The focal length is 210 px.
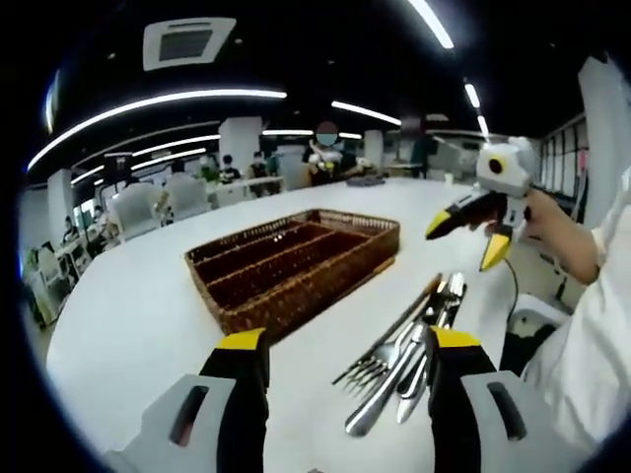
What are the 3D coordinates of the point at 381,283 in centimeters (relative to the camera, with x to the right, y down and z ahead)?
(6.1, 5.7, 29.0)

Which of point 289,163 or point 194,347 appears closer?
point 194,347

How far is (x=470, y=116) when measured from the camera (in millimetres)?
3280

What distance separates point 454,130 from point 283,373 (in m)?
4.936

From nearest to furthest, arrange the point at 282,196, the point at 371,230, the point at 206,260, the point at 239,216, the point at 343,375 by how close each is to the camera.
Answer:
the point at 343,375 → the point at 206,260 → the point at 371,230 → the point at 239,216 → the point at 282,196

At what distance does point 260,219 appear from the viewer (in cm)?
67.3

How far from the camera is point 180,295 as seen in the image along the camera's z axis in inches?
10.53

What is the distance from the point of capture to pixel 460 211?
0.247m

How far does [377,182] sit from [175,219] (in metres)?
2.029

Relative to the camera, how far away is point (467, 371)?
0.060 meters

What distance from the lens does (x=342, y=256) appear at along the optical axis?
0.869 feet

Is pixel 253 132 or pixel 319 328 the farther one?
pixel 253 132

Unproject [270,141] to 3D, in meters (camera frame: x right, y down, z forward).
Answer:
(-1.414, -2.123, 3.843)

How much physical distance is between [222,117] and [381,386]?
476.0cm

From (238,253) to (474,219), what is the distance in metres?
0.372

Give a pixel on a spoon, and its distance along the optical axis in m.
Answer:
(375, 406), 0.124 m

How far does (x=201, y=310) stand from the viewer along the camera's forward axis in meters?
0.237

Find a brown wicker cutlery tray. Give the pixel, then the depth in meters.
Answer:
(296, 258), 0.314 meters

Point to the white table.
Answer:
[128,315]

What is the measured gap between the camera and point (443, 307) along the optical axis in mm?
223
